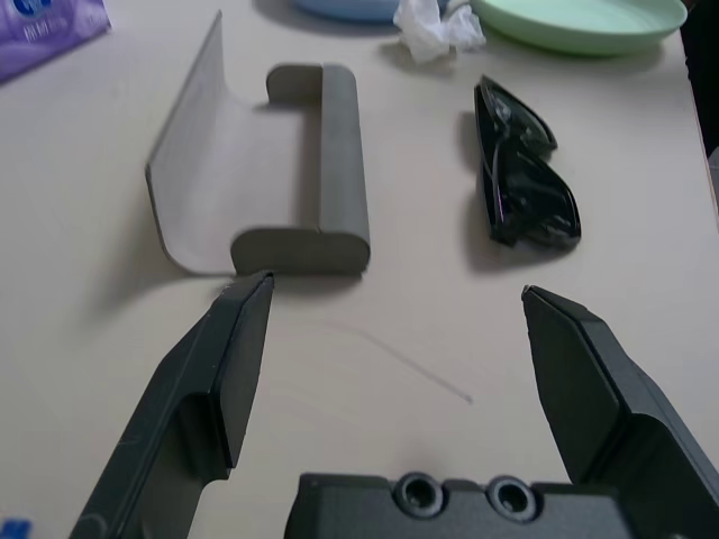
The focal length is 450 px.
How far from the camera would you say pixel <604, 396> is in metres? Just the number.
0.083

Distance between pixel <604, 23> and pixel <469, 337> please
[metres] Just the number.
0.422

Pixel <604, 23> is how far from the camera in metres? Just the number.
0.437

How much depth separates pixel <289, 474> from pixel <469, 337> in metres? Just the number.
0.039

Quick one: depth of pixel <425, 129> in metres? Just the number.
0.290

